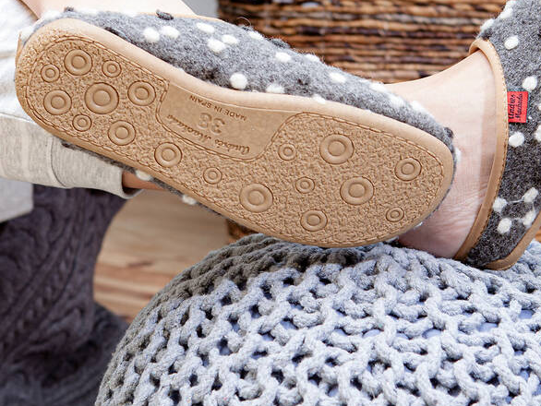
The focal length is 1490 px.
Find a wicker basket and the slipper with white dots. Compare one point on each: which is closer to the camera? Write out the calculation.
Wicker basket: pixel (402, 53), depth ≈ 127.2 cm
Slipper with white dots: pixel (237, 123), depth ≈ 83.3 cm
Comparison: 83.3 < 127.2
Answer: slipper with white dots
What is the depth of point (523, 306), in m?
0.870
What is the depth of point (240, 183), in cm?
84.5
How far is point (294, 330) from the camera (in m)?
0.848
